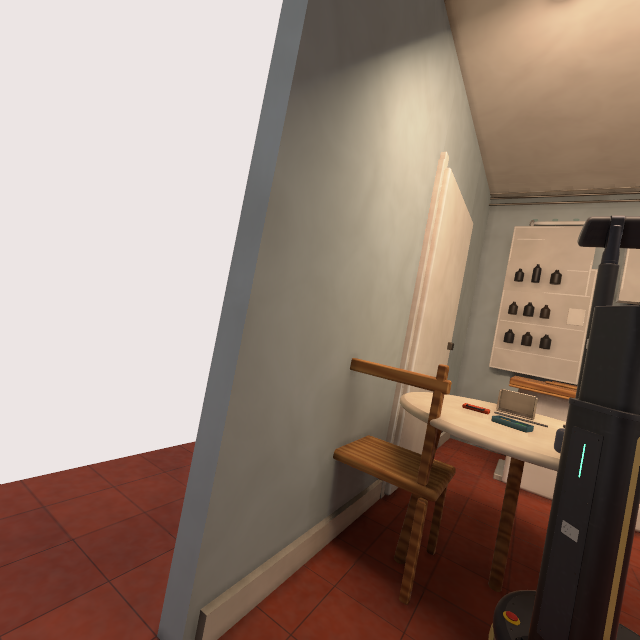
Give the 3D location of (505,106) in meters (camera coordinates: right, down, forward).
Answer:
(1.449, -1.668, 2.643)

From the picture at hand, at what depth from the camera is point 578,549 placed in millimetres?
869

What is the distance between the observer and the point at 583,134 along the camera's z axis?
9.135ft

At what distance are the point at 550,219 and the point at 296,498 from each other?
13.473ft

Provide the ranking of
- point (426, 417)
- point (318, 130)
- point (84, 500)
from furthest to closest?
point (84, 500) > point (426, 417) > point (318, 130)

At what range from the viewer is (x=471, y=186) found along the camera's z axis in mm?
3202

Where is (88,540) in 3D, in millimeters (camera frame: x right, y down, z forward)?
(-948, 903, 1386)

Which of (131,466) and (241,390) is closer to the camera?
(241,390)

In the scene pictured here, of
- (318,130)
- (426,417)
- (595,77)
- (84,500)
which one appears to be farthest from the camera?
(595,77)

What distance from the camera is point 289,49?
1045 mm

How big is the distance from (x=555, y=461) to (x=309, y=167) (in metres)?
1.28

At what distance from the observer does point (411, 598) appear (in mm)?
1409

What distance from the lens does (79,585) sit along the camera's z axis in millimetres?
1174

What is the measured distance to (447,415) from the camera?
149.6 cm

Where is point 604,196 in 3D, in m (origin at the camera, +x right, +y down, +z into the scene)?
(3.034, -1.317, 3.608)

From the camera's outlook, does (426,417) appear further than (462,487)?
No

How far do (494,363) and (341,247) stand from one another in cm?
320.2

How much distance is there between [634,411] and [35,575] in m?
1.93

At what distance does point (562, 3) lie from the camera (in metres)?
1.83

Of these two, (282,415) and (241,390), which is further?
(282,415)

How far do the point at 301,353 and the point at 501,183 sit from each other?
12.082 feet

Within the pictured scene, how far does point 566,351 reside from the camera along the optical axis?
3.52 m

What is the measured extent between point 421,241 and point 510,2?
1347mm
